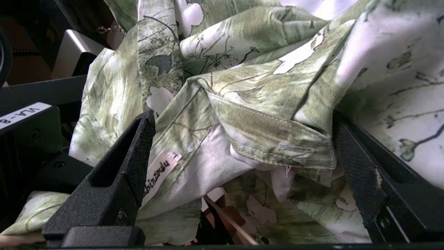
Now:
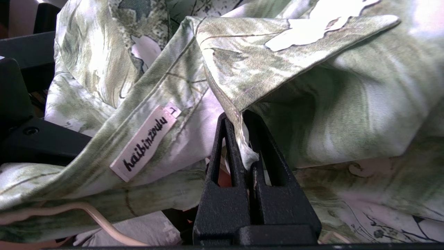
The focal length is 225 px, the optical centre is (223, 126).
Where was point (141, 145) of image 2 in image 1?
[147, 184]
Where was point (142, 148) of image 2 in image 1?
[148, 186]
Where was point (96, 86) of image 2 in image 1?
[114, 128]
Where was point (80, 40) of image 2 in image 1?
[104, 87]
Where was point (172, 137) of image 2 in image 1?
[173, 178]
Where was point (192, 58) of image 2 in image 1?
[194, 109]
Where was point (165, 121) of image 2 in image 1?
[167, 164]
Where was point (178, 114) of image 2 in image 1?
[179, 158]
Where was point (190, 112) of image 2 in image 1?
[190, 156]
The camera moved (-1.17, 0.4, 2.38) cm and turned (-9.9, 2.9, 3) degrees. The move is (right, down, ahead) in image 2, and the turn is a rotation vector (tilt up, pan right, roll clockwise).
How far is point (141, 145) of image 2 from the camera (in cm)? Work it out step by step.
In image 1: (147, 184)
Lens distortion: small
With the camera's turn undone = (147, 184) rotated by (9.9, -2.9, -3) degrees = (139, 149)
Parallax in y = 149 - 145 = 4 px, too small to triangulate
Depth ~ 12.0 cm
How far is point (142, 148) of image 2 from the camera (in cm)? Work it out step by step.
In image 1: (148, 186)
Lens distortion: small
With the camera's turn undone = (148, 186) rotated by (9.9, -2.9, -3) degrees = (140, 151)
Parallax in y = 151 - 148 = 3 px, too small to triangulate
Depth ~ 12.0 cm
